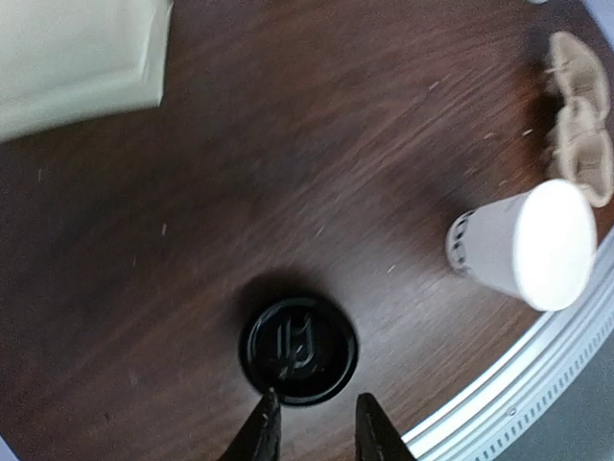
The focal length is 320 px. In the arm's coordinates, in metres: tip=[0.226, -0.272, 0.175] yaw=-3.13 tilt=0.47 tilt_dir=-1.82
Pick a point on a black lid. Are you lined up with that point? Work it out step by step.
Black lid: at (299, 345)
Spot straight below the gripper: (293, 314)
Gap right in the picture: about 0.005 m
Gap up in the picture: about -0.026 m
Picture right, in the arm's axes = (cos(yaw), sin(yaw)) = (cos(-3.13), sin(-3.13)) = (-1.000, -0.012)
Picture up, in the arm's axes = (-sin(yaw), cos(yaw)) = (0.012, -1.000)
Move = gap right * picture right + gap up * picture up = 0.005 * (-1.000, -0.012) + (-0.026) * (0.012, -1.000) = (-0.005, 0.026) m
New position = tip + move = (0.226, -0.272) + (-0.005, 0.026) = (0.221, -0.246) m
Distance to move = sqrt((-0.005)^2 + 0.026^2) = 0.026 m
Lined up (within 0.02 m)? 0.026 >= 0.02, so no
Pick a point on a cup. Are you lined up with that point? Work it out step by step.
Cup: at (528, 245)
Spot straight below the gripper: (293, 314)
Gap right in the picture: about 0.139 m
Gap up in the picture: about 0.051 m
Picture right, in the arm's axes = (cos(yaw), sin(yaw)) = (cos(-3.13), sin(-3.13)) = (-1.000, -0.012)
Picture up, in the arm's axes = (-sin(yaw), cos(yaw)) = (0.012, -1.000)
Move = gap right * picture right + gap up * picture up = 0.139 * (-1.000, -0.012) + 0.051 * (0.012, -1.000) = (-0.138, -0.053) m
New position = tip + move = (0.226, -0.272) + (-0.138, -0.053) = (0.088, -0.325) m
Distance to move = sqrt((-0.138)^2 + (-0.053)^2) = 0.148 m
Lined up (within 0.02 m)? 0.148 >= 0.02, so no
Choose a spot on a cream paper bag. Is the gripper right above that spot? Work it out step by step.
Cream paper bag: at (80, 60)
Spot straight below the gripper: (293, 314)
Gap right in the picture: about -0.151 m
Gap up in the picture: about 0.175 m
Picture right, in the arm's axes = (cos(yaw), sin(yaw)) = (cos(-3.13), sin(-3.13)) = (-1.000, -0.012)
Picture up, in the arm's axes = (-sin(yaw), cos(yaw)) = (0.012, -1.000)
Move = gap right * picture right + gap up * picture up = -0.151 * (-1.000, -0.012) + 0.175 * (0.012, -1.000) = (0.153, -0.173) m
New position = tip + move = (0.226, -0.272) + (0.153, -0.173) = (0.379, -0.445) m
Distance to move = sqrt(0.153^2 + (-0.173)^2) = 0.231 m
Lined up (within 0.02 m)? 0.231 >= 0.02, so no
